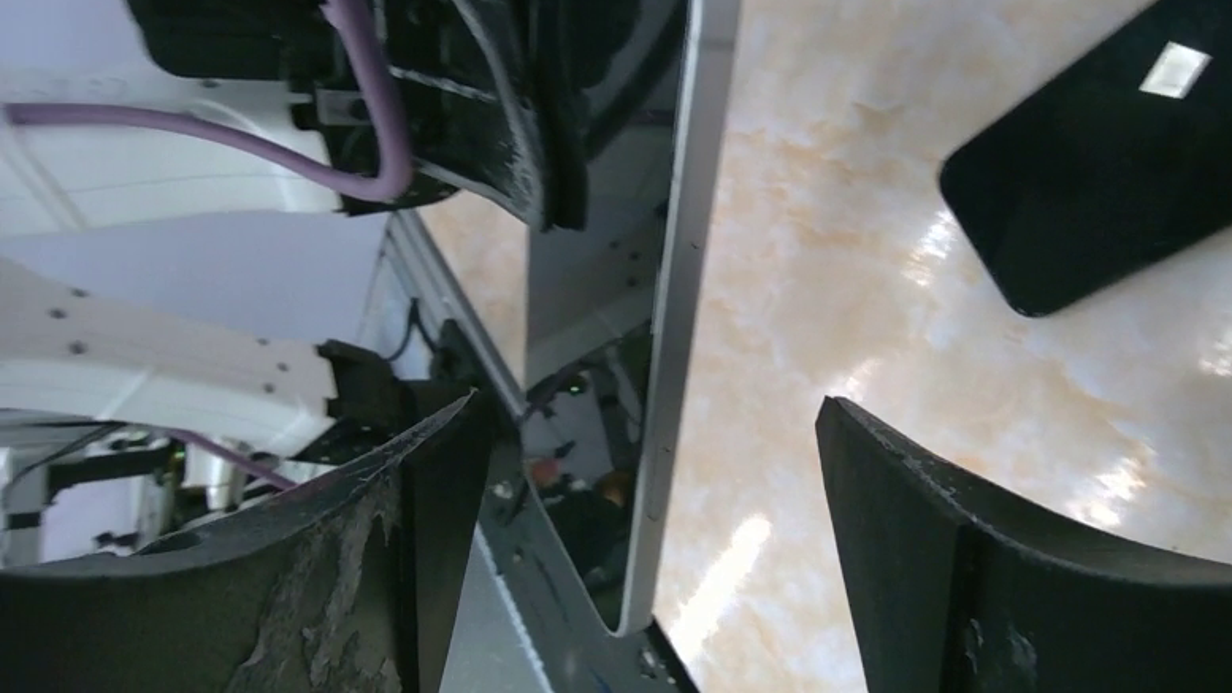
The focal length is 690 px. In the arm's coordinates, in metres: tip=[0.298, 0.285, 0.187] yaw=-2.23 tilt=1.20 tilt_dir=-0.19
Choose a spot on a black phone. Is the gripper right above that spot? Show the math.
Black phone: pixel (1183, 129)
Where the gripper would land: (654, 411)
Gap right in the image ≈ 0.068 m
Gap up in the image ≈ 0.088 m
Image right, in the arm's axes = (cos(yaw), sin(yaw)) = (cos(-2.23), sin(-2.23)) = (-0.612, -0.790)
Image up, in the arm's axes = (-sin(yaw), cos(yaw)) = (0.790, -0.612)
Move = gap right · image right + gap up · image up = 0.068 · (-0.612, -0.790) + 0.088 · (0.790, -0.612) = (0.028, -0.108) m
Goal = tip + move = (0.298, 0.285) + (0.028, -0.108) = (0.326, 0.177) m
Distance to move = √(0.028² + (-0.108)²) = 0.112 m
Lined up (within 0.02 m)? 0.112 ≥ 0.02, so no
